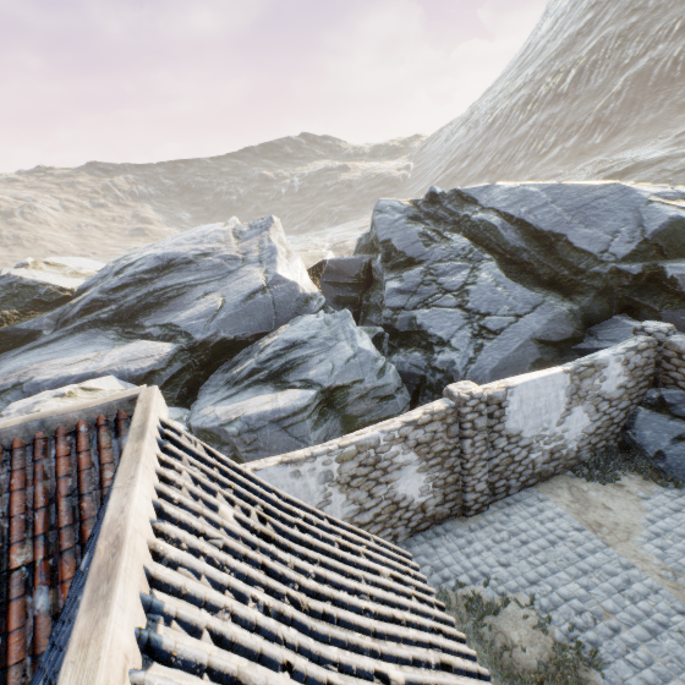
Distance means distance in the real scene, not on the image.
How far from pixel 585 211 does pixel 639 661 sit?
517 inches

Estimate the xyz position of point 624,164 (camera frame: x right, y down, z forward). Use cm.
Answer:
(2588, -1652, 3669)

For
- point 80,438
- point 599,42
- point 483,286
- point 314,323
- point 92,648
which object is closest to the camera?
point 92,648

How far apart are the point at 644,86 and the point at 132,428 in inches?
3355

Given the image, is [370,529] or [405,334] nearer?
[370,529]

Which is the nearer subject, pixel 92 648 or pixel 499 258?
pixel 92 648

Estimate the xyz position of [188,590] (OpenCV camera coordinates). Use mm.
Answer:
(-917, 1462, 2346)

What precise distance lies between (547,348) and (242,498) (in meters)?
11.4

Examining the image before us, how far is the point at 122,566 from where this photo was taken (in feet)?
6.52

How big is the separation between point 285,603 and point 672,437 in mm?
11288

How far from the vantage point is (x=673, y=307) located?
12.0 metres

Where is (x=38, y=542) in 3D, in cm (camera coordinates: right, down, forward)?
(-263, 171, 333)

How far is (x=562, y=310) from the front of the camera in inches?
491

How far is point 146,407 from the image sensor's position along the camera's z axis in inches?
142

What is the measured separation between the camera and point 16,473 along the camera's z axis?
353 cm

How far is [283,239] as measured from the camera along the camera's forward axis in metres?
20.5

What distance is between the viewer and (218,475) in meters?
3.66

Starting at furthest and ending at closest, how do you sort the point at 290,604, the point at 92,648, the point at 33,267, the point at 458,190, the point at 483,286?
the point at 33,267 > the point at 458,190 > the point at 483,286 > the point at 290,604 > the point at 92,648

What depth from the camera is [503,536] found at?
29.9 feet

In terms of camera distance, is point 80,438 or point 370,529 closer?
point 80,438

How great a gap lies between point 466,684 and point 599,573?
6065 millimetres

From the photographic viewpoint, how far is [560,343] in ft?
41.6

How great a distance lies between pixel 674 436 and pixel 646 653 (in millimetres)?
5556
